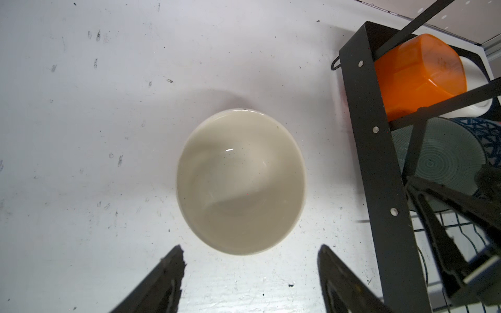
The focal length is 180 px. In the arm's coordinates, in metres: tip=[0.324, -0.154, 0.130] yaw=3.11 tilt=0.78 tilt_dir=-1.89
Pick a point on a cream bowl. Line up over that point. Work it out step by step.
Cream bowl: pixel (241, 181)
Spot straight below the gripper: (219, 229)
Offset right in the image ≈ 0.023 m
Offset up in the image ≈ 0.050 m
Image right, in the arm's axes = (cos(yaw), sin(yaw)) = (cos(3.11), sin(3.11)) = (-1.000, 0.032)
Image up, in the arm's axes = (-sin(yaw), cos(yaw)) = (-0.032, -1.000)
Move = offset right × image right + offset up × image up = 0.023 × (-1.000, 0.032) + 0.050 × (-0.032, -1.000) = (-0.025, -0.049) m
Target = tip + move = (0.324, -0.154) + (-0.025, -0.049) = (0.299, -0.203) m
Length of the move = √((-0.025)² + (-0.049)²) = 0.055 m
Lined up already (within 0.02 m)? 0.055 ≥ 0.02, so no
